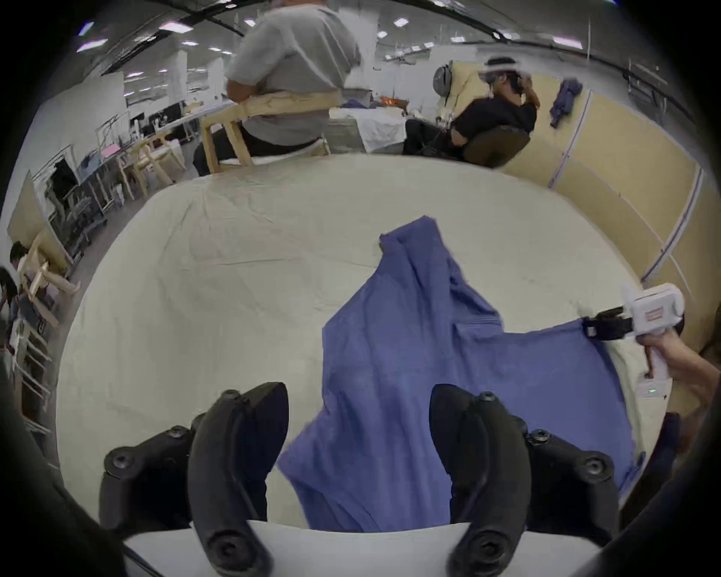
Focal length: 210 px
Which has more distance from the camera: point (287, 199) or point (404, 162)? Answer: point (404, 162)
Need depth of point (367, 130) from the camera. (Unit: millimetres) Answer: 1283
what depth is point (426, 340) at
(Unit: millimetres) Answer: 220
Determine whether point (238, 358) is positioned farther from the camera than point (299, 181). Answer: No
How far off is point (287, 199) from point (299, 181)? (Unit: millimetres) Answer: 93
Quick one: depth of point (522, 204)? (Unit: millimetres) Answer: 508
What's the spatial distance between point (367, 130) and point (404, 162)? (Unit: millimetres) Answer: 1044
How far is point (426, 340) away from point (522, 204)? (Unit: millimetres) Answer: 613
